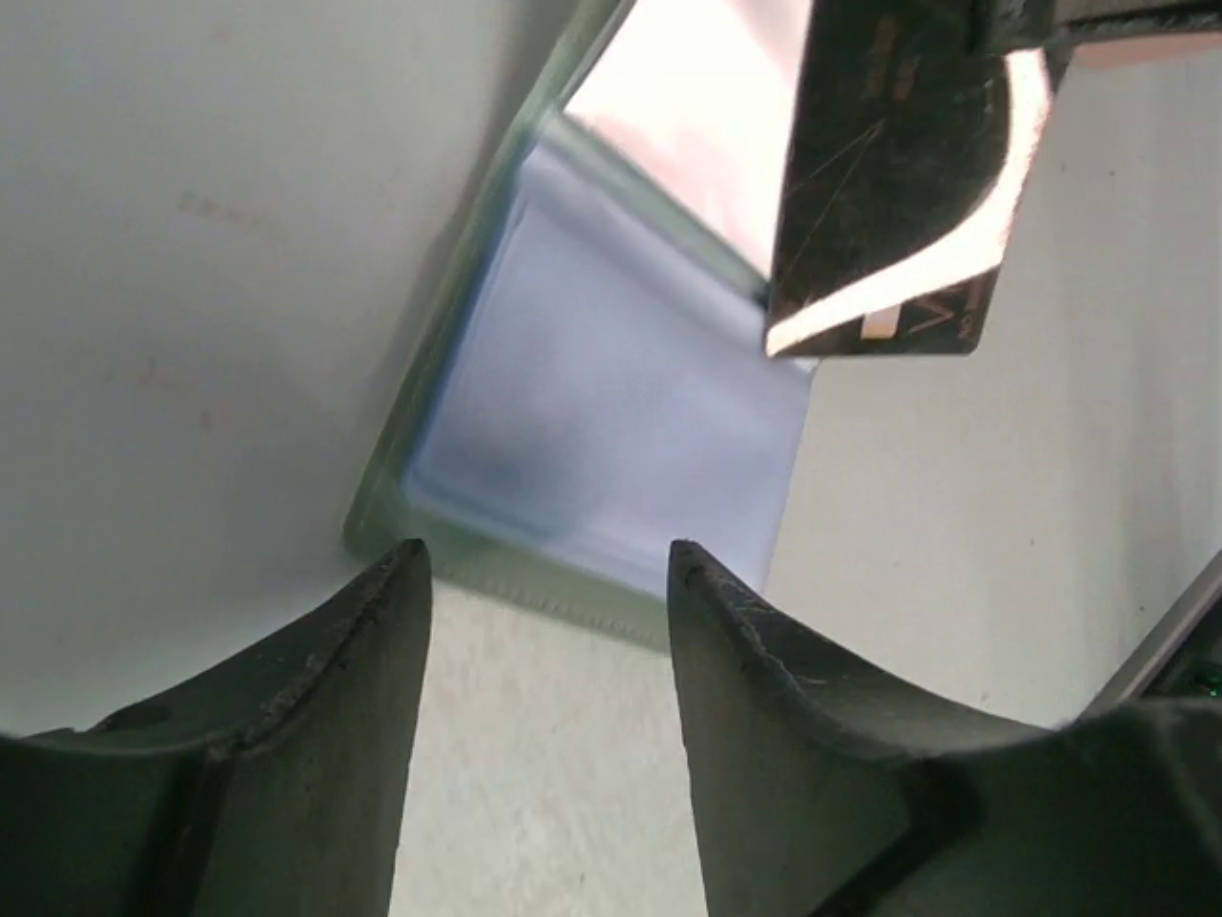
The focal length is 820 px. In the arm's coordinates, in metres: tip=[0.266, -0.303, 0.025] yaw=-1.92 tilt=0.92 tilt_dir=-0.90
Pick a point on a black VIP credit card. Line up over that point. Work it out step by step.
Black VIP credit card: pixel (917, 125)
Going straight down, the gripper lands at: (494, 540)
Offset right in the picture ≈ 0.086 m
Offset up in the picture ≈ 0.085 m
Picture right, in the arm's axes = (cos(yaw), sin(yaw)) = (cos(-1.92), sin(-1.92)) = (-0.342, -0.940)
Picture up, in the arm's axes = (-sin(yaw), cos(yaw)) = (0.940, -0.342)
Move = offset right × picture right + offset up × picture up = 0.086 × (-0.342, -0.940) + 0.085 × (0.940, -0.342) = (0.050, -0.110) m
Target = tip + move = (0.266, -0.303) + (0.050, -0.110) = (0.316, -0.413) m
Distance to move = √(0.050² + (-0.110)²) = 0.121 m
Lined up before moving (within 0.02 m)? 0.121 ≥ 0.02, so no
